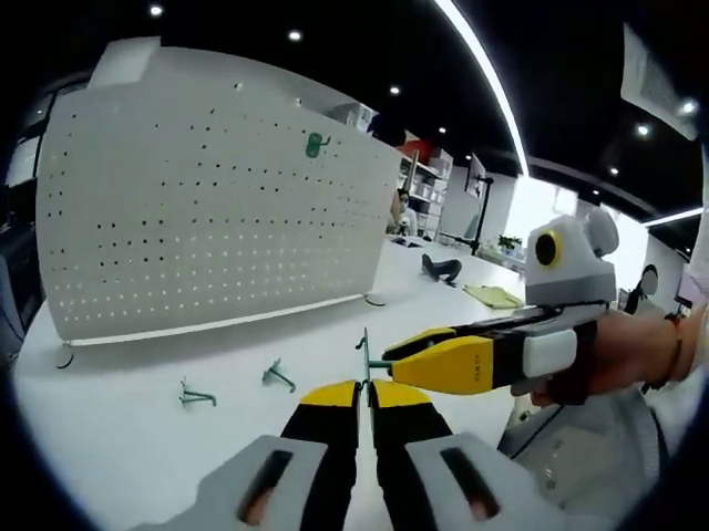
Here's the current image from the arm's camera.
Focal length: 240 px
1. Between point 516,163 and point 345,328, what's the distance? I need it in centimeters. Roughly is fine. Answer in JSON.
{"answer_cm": 584}
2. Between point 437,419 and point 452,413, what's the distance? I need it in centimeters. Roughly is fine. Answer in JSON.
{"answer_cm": 27}
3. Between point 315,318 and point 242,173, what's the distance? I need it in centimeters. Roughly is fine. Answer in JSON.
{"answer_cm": 30}
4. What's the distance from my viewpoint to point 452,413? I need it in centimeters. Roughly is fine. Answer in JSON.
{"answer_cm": 26}
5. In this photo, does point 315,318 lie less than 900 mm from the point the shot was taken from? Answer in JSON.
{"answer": true}
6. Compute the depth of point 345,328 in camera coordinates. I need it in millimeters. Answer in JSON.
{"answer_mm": 439}
